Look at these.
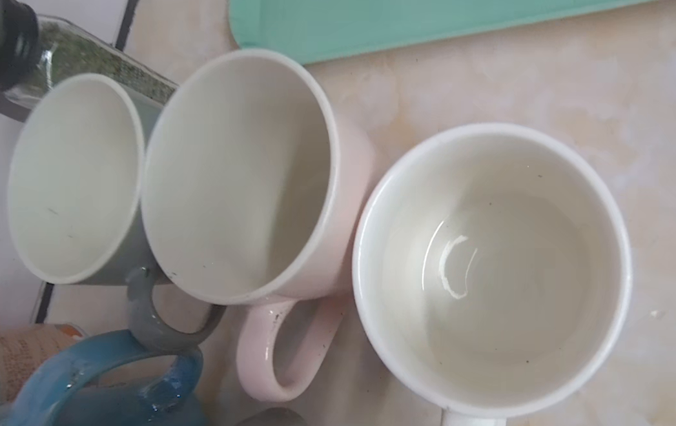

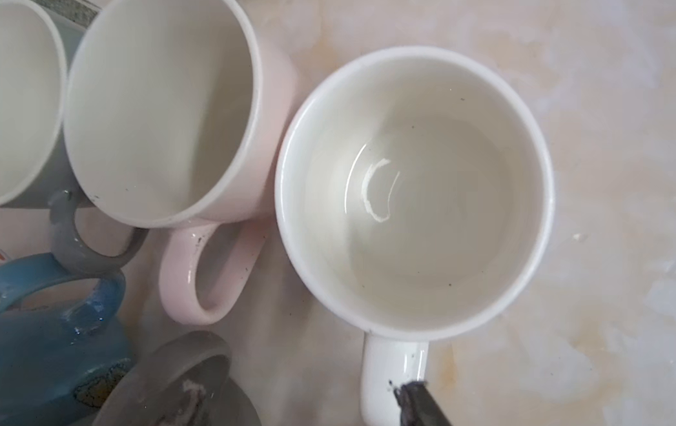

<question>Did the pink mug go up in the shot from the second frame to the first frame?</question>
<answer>no</answer>
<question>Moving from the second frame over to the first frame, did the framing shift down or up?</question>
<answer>up</answer>
